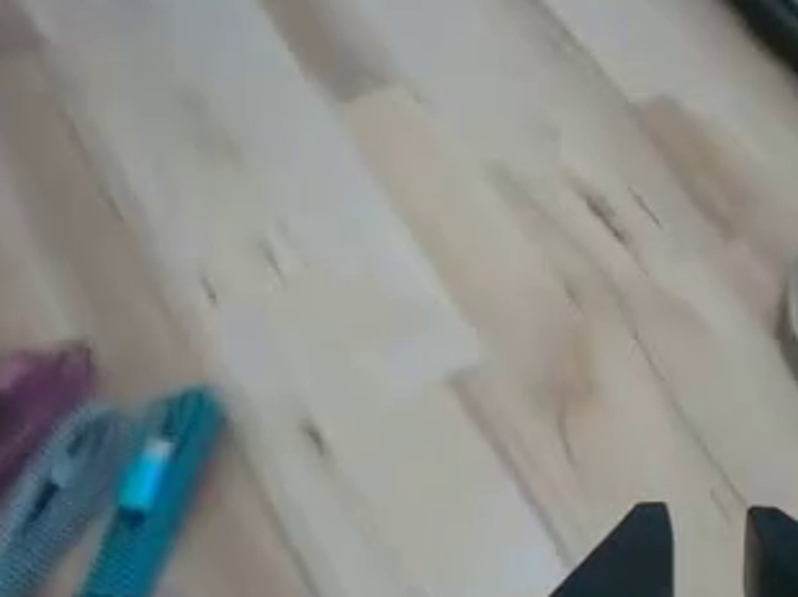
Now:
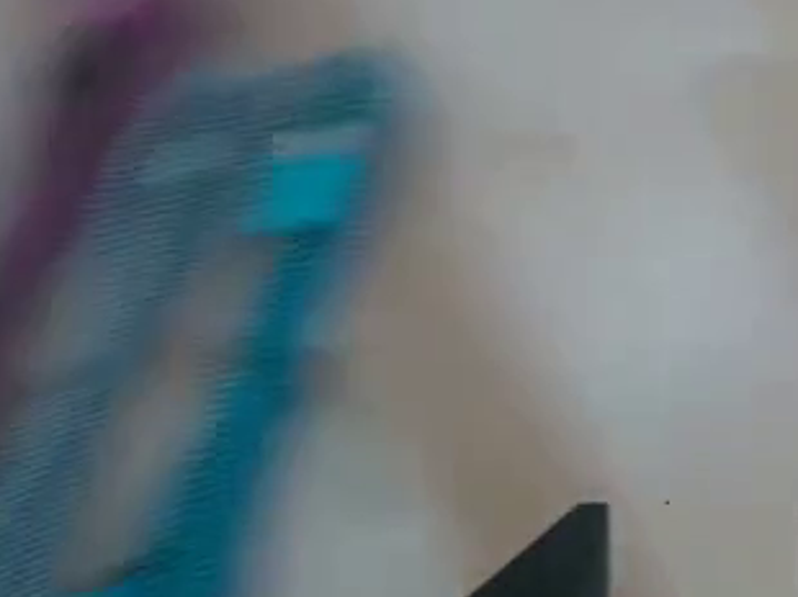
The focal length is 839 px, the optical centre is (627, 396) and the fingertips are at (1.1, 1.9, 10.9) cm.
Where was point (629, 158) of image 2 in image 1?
[388, 439]
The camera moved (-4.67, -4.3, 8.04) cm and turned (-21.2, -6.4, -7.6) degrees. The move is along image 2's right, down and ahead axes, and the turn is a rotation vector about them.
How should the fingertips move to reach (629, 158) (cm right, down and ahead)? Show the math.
Match in image 1: (388, 439)
Lens distortion: small
Corrected for the turn = (388, 439) rotated by (21.2, 6.4, 7.6) degrees = (494, 95)
Parallax in x = 494 − 629 = -135 px
Pixels from centre = 494 − 627 = -133 px
Depth = (focal length × move right − pixels from centre × move ahead) / parallax = (839 × (-4.67) − (-133) × 8.04) / (-135) = (-3918.13 − (-1069.32)) / (-135) = -2848.81 / (-135) = 21.1 cm
Right of the camera = (x − centre x) × depth / focal length = (629 − 627) × 21.1 / 839 = 0.1 cm
Down from the camera = (y − centre y) × depth / focal length = (158 − 396) × 21.1 / 839 = -6.0 cm
Offset = (right, down, depth) − fingertips = (0.1, -6.0, 21.1) − (1.1, 1.9, 10.9) = (-1.0, -7.9, 10.2) cm
Between the fingers? no
